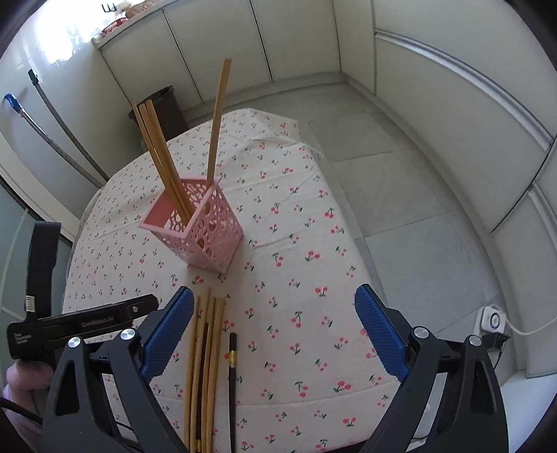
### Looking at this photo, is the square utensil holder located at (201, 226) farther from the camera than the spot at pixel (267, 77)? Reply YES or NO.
NO.

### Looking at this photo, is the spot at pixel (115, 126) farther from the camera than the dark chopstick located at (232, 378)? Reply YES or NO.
YES.

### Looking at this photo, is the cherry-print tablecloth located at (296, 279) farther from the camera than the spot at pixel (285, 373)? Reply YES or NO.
YES.

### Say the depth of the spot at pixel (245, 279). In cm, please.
25.7 cm.

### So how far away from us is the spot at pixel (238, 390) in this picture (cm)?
18.5 cm.

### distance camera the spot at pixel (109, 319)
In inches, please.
4.7 in.

